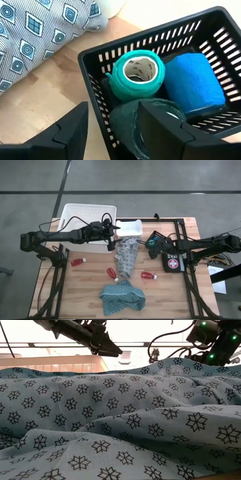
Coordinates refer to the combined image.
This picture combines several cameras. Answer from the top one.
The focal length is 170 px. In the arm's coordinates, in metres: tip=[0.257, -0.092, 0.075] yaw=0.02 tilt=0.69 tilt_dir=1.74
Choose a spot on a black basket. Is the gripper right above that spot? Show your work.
Black basket: pixel (225, 57)
Going straight down, the gripper lands at: (118, 117)
Gap right in the picture ≈ 0.114 m
Gap up in the picture ≈ 0.064 m
Picture right, in the arm's axes = (cos(yaw), sin(yaw)) = (cos(0.02), sin(0.02)) = (1.000, 0.020)
Picture up, in the arm's axes = (-sin(yaw), cos(yaw)) = (-0.020, 1.000)
Move = gap right × picture right + gap up × picture up = 0.114 × (1.000, 0.020) + 0.064 × (-0.020, 1.000) = (0.113, 0.066) m
Goal = tip + move = (0.257, -0.092) + (0.113, 0.066) = (0.370, -0.026) m
Distance to move = √(0.113² + 0.066²) = 0.131 m
Lined up (within 0.02 m)? 0.131 ≥ 0.02, so no
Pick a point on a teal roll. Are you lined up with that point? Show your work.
Teal roll: pixel (139, 72)
Going straight down, the gripper lands at: (118, 117)
Gap right in the picture ≈ 0.022 m
Gap up in the picture ≈ 0.047 m
Picture right, in the arm's axes = (cos(yaw), sin(yaw)) = (cos(0.02), sin(0.02)) = (1.000, 0.020)
Picture up, in the arm's axes = (-sin(yaw), cos(yaw)) = (-0.020, 1.000)
Move = gap right × picture right + gap up × picture up = 0.022 × (1.000, 0.020) + 0.047 × (-0.020, 1.000) = (0.021, 0.047) m
Goal = tip + move = (0.257, -0.092) + (0.021, 0.047) = (0.278, -0.045) m
Distance to move = √(0.021² + 0.047²) = 0.051 m
Lined up (within 0.02 m)? 0.051 ≥ 0.02, so no
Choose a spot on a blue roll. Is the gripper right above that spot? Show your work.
Blue roll: pixel (192, 81)
Going straight down, the gripper lands at: (118, 117)
Gap right in the picture ≈ 0.071 m
Gap up in the picture ≈ 0.034 m
Picture right, in the arm's axes = (cos(yaw), sin(yaw)) = (cos(0.02), sin(0.02)) = (1.000, 0.020)
Picture up, in the arm's axes = (-sin(yaw), cos(yaw)) = (-0.020, 1.000)
Move = gap right × picture right + gap up × picture up = 0.071 × (1.000, 0.020) + 0.034 × (-0.020, 1.000) = (0.070, 0.035) m
Goal = tip + move = (0.257, -0.092) + (0.070, 0.035) = (0.327, -0.057) m
Distance to move = √(0.070² + 0.035²) = 0.078 m
Lined up (within 0.02 m)? 0.078 ≥ 0.02, so no
